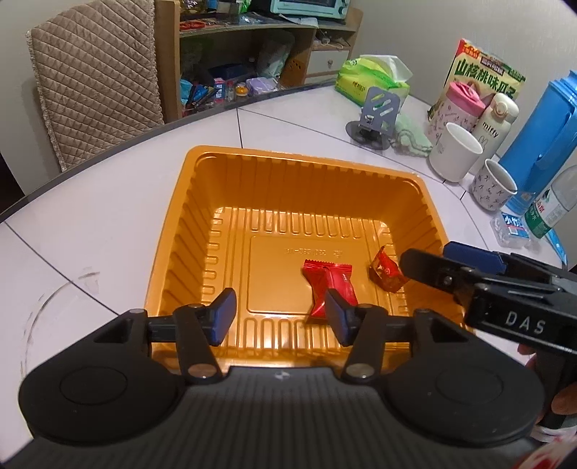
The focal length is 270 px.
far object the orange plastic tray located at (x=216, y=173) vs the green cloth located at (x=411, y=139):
the green cloth
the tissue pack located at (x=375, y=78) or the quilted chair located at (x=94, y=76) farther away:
the quilted chair
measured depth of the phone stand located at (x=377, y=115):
39.7 cm
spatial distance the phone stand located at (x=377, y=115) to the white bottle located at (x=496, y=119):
25.7 cm
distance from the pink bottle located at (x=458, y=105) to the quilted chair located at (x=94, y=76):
99.7 cm
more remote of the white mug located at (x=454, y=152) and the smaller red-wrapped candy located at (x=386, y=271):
the white mug
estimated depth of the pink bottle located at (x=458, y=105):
40.3 cm
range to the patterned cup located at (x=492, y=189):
36.0 cm
